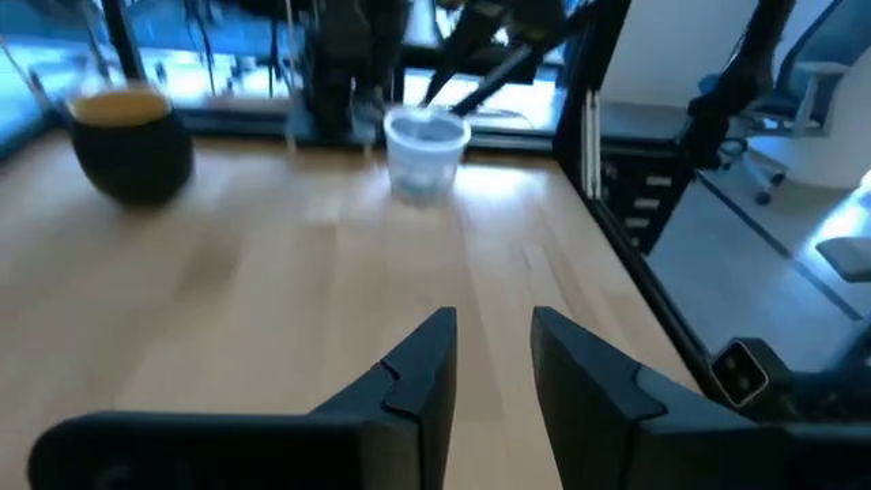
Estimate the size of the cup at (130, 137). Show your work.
Real size ≈ 12.1 cm
Endpoints: (120, 88), (145, 206)
Size in pixels = √((145 − 120)² + (206 − 88)²) = 121 px
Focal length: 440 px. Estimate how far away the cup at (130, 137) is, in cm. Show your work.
Depth = focal length × real size ÷ size in pixels = 440 × 12.1 ÷ 121 = 44.0 cm
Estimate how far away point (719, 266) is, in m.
2.031
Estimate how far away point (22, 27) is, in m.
2.467
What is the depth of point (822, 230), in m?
2.392
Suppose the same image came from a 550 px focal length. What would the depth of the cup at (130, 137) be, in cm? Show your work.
Depth = focal length × real size ÷ size in pixels = 550 × 12.1 ÷ 121 = 55.0 cm
